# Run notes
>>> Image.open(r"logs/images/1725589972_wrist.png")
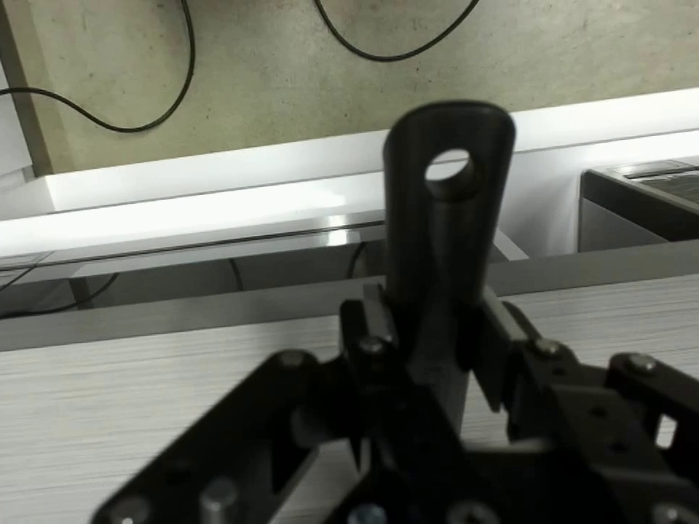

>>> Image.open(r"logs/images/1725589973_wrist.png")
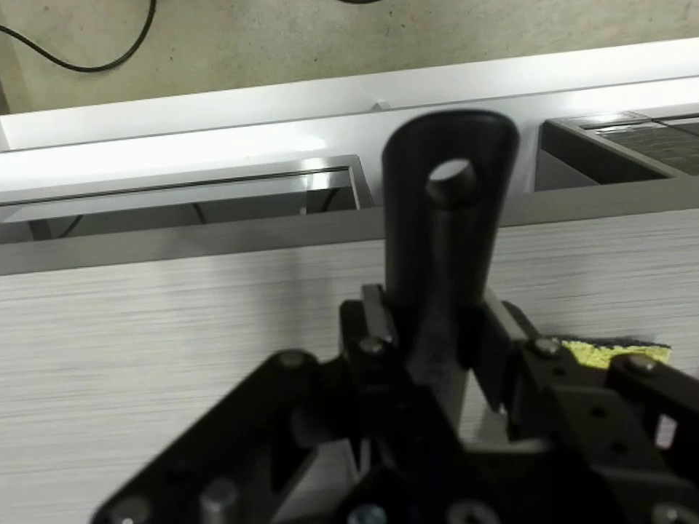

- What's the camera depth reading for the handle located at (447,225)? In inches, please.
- 5.1in
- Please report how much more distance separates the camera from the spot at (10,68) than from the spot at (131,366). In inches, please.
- 33.5in
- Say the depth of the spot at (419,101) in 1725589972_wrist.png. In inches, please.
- 44.2in
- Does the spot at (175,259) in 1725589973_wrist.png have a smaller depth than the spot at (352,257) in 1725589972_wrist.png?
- yes
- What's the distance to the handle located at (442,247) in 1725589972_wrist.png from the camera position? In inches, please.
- 5.3in
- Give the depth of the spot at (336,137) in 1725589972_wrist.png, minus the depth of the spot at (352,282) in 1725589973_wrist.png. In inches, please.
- 31.7in
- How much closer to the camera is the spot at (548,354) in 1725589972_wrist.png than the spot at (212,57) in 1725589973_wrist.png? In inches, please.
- 37.7in
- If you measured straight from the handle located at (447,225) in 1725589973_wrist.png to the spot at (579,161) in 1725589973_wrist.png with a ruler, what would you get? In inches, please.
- 18.3in
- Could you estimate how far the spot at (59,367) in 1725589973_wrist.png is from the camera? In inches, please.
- 9.6in
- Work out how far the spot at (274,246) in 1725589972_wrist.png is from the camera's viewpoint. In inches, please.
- 22.7in
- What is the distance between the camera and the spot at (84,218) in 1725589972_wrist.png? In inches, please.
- 26.0in
